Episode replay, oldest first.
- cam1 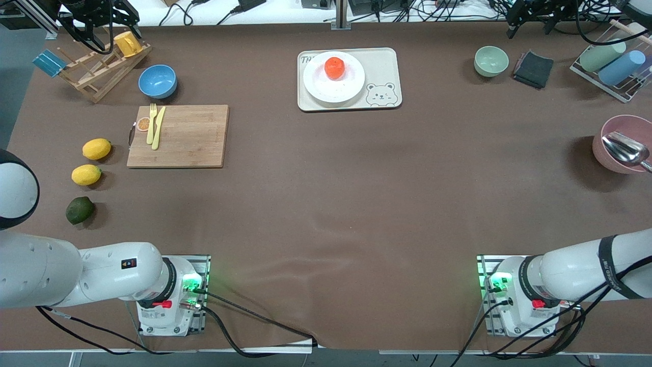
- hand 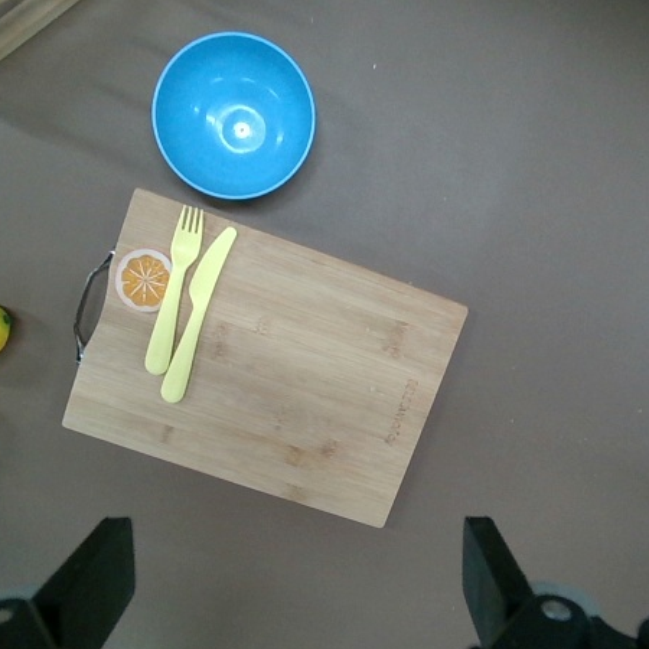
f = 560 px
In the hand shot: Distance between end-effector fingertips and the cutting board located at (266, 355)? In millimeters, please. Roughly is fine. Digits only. 372
